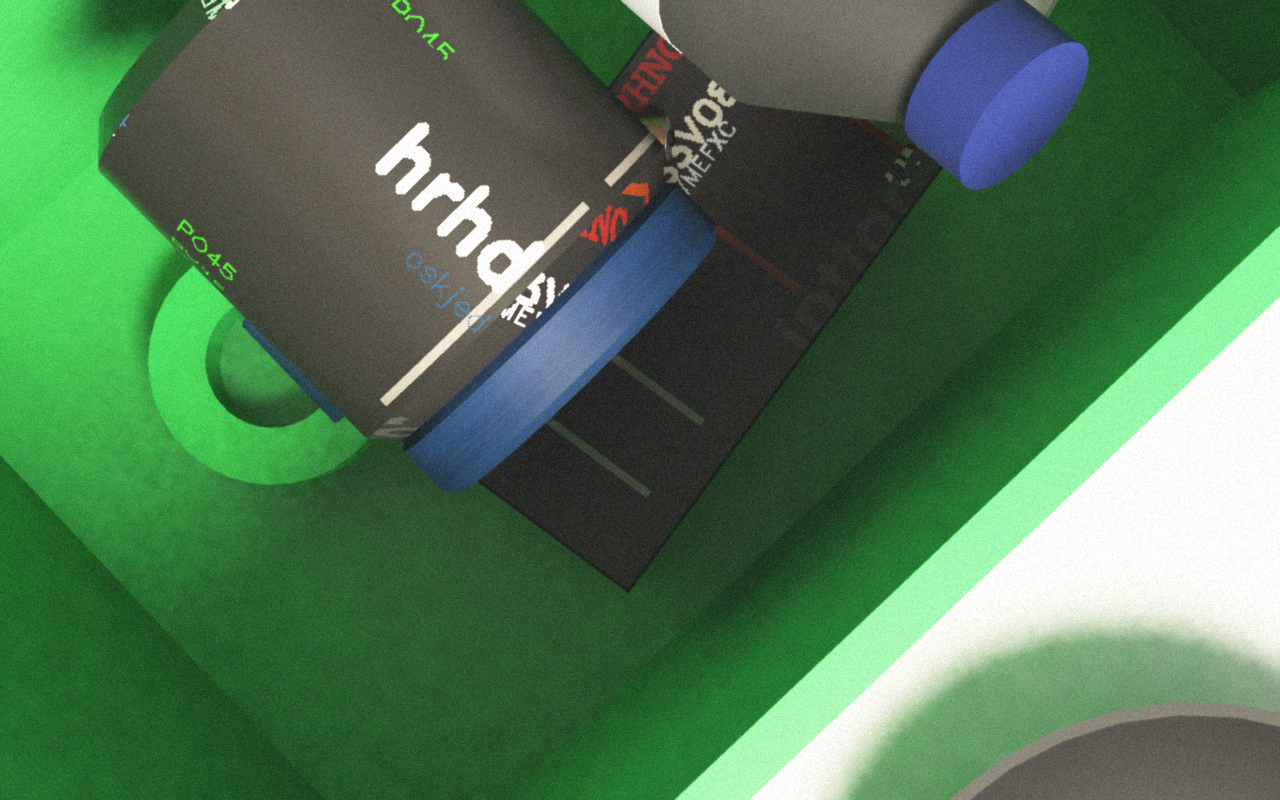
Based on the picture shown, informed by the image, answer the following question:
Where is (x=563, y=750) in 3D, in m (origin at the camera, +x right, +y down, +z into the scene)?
(-0.018, 0.084, 0.525)

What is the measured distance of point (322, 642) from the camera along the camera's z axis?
0.544 metres

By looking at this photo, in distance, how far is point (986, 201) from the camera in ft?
1.789

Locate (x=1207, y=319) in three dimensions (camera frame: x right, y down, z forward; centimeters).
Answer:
(8.5, -1.2, 32.8)

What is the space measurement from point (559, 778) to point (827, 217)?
0.444ft

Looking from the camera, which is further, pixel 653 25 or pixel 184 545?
pixel 184 545

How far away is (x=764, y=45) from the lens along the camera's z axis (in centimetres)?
37.1

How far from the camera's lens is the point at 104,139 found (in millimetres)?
404

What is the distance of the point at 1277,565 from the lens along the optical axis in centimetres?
54.7

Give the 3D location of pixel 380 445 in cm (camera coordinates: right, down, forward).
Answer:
(-6.4, 1.1, 54.4)

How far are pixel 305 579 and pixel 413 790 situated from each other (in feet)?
0.192

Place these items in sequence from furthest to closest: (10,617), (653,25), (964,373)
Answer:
1. (964,373)
2. (10,617)
3. (653,25)

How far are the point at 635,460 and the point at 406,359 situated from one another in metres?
0.088

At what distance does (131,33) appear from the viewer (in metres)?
0.487

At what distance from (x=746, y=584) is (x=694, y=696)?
0.330 ft

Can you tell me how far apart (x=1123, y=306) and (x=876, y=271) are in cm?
15.5

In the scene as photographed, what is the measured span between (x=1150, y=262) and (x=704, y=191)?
0.335 feet

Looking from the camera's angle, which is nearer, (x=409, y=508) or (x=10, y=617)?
(x=10, y=617)

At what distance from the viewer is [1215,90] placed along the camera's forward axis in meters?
0.545

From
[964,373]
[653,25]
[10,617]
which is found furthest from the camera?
[964,373]

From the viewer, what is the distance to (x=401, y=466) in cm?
54.4

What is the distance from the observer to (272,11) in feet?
1.260
